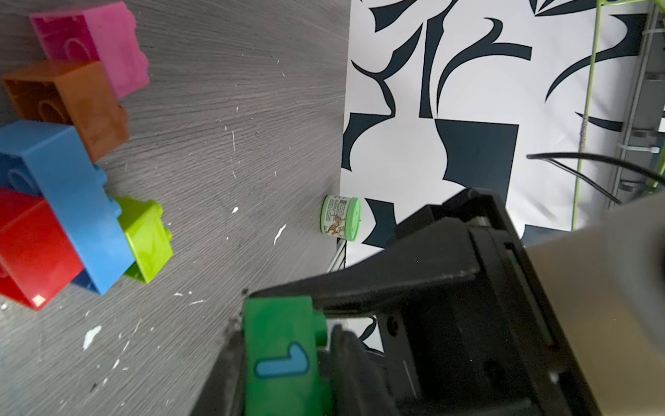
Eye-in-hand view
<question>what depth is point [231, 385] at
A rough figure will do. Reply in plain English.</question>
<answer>About 7 centimeters from the camera.</answer>
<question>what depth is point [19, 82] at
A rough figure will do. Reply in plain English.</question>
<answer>About 10 centimeters from the camera.</answer>
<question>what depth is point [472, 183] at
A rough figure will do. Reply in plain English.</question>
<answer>About 64 centimeters from the camera.</answer>
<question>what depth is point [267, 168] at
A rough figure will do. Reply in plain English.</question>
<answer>About 34 centimeters from the camera.</answer>
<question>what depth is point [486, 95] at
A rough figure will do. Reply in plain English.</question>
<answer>About 59 centimeters from the camera.</answer>
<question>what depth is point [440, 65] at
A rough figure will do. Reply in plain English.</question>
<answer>About 60 centimeters from the camera.</answer>
